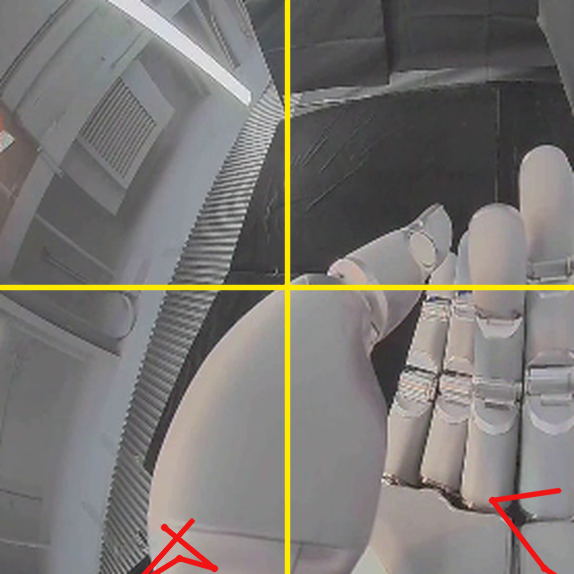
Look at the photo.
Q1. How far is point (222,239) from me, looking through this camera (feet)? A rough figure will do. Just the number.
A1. 5

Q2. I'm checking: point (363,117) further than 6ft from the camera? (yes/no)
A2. No.

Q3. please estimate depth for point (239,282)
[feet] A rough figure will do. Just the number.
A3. 4

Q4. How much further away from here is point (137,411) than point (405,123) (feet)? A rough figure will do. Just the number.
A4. 1

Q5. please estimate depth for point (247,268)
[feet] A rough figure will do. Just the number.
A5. 4

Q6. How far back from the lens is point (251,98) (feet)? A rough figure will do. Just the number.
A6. 6

